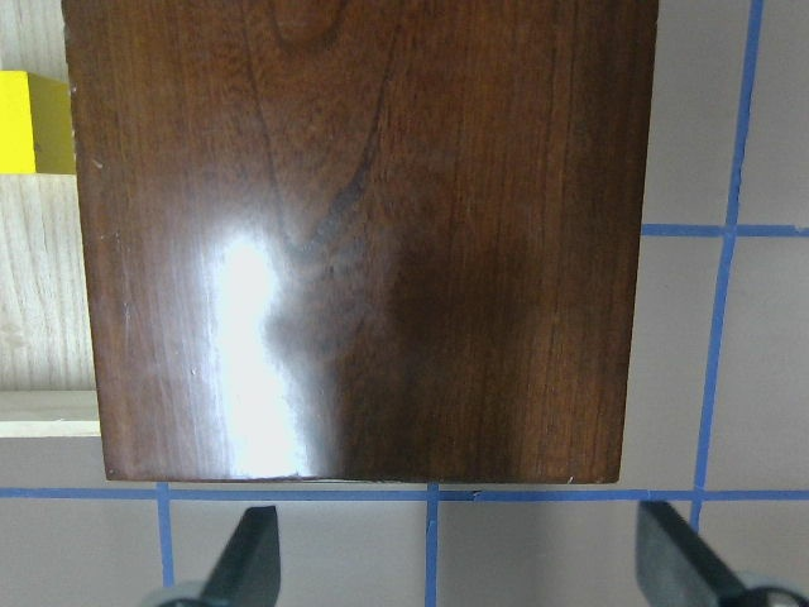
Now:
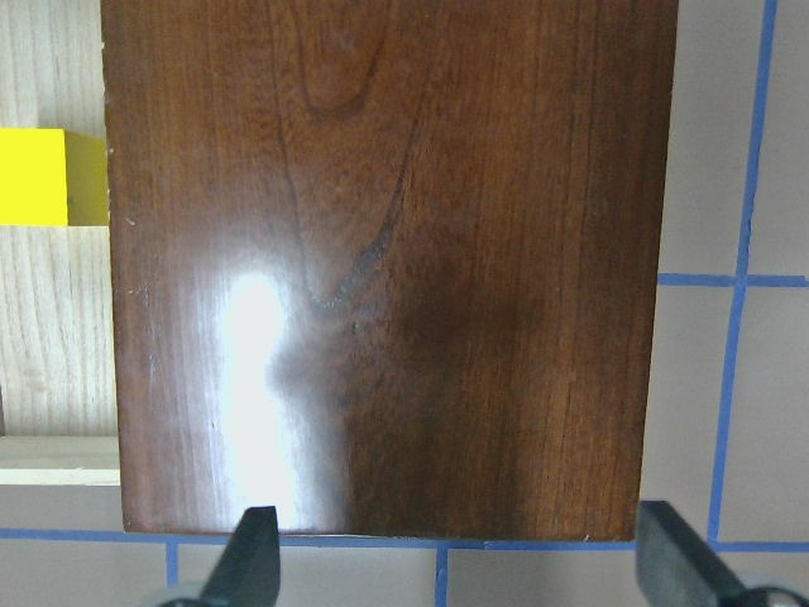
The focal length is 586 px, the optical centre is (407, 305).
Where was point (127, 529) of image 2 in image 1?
[109, 477]
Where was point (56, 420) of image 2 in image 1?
[37, 375]
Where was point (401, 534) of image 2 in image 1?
[384, 478]
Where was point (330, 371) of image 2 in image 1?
[309, 316]
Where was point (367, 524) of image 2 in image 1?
[350, 468]
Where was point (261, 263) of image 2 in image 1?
[234, 206]
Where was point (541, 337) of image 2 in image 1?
[523, 278]
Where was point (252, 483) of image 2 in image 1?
[233, 430]
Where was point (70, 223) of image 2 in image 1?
[38, 170]
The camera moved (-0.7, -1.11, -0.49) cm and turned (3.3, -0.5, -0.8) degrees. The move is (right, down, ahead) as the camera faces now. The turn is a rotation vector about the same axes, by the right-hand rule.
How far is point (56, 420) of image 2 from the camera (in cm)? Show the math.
In image 1: (37, 375)
Lens distortion: small
Without the rotation = (37, 375) rotated by (-3.3, 0.5, 0.8) degrees = (40, 404)
Shift in x = 40 - 56 = -16 px
Pixels from centre = 40 - 407 = -367 px
Depth = (focal length * move right - pixels from centre * move ahead) / shift = (586 * (-0.7) - (-367) * (-0.49)) / (-16) = (-410.2 - 179.83) / (-16) = -590.03 / (-16) = 36.9 cm
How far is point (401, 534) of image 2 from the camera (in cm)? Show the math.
In image 1: (384, 478)
Lens distortion: small
Without the rotation = (384, 478) rotated by (-3.3, 0.5, 0.8) degrees = (386, 515)
Shift in y = 515 - 534 = -19 px
Pixels from centre = 515 - 305 = 210 px
Depth = (focal length * move down - pixels from centre * move ahead) / shift = (586 * (-1.11) - 210 * (-0.49)) / (-19) = (-650.46 - (-102.9)) / (-19) = -547.56 / (-19) = 28.8 cm
